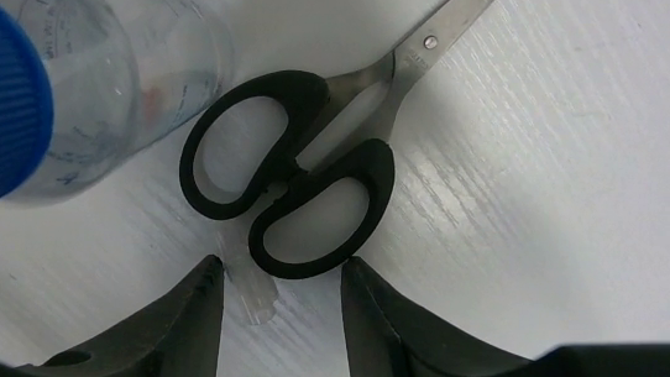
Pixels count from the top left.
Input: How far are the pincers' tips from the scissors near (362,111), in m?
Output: The scissors near (362,111) is 0.054 metres away.
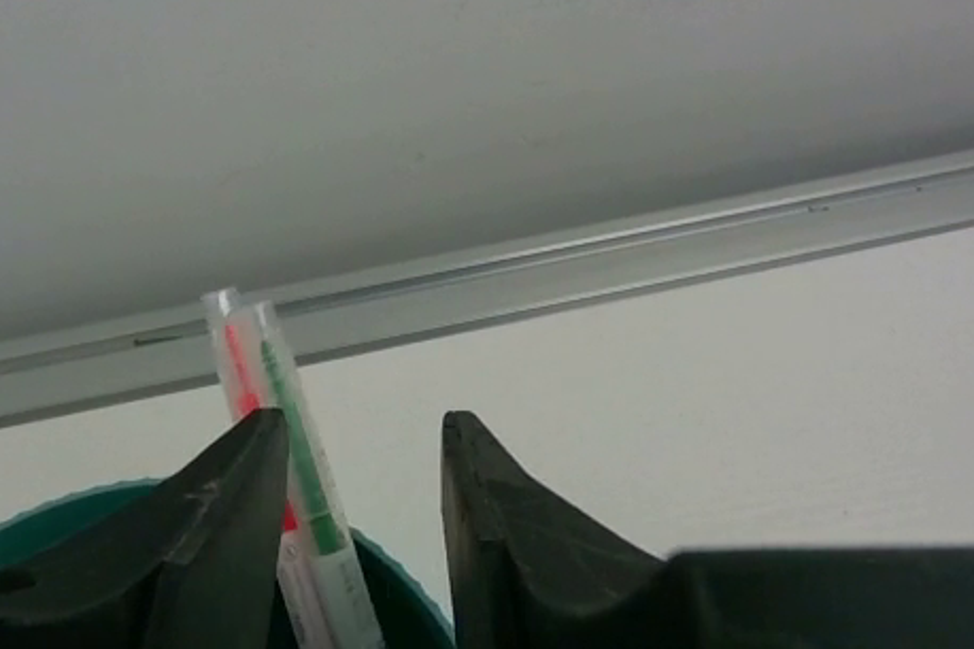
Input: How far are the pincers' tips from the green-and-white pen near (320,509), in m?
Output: The green-and-white pen near (320,509) is 0.024 metres away.
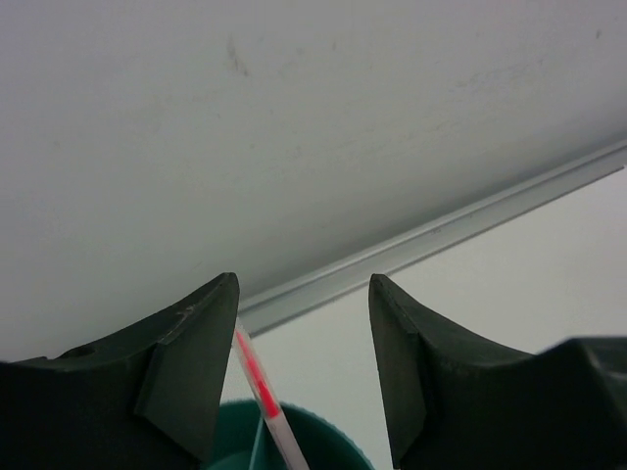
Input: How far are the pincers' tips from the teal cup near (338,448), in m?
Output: The teal cup near (338,448) is 0.090 metres away.
